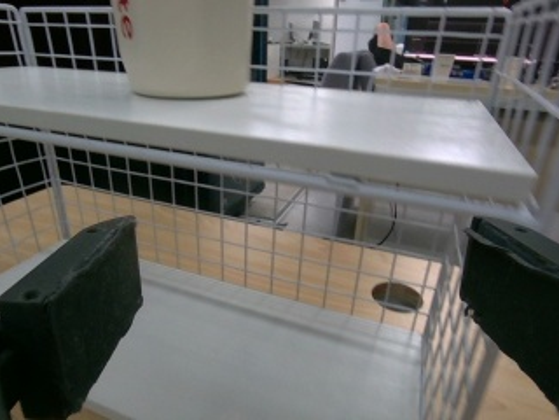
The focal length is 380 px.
Find any cup. Give the pixel, then the depth in cm. It may not be in the frame, in which case answer "null".
<184, 44>, 18.2 cm

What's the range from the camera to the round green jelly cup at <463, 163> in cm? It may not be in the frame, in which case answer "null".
null

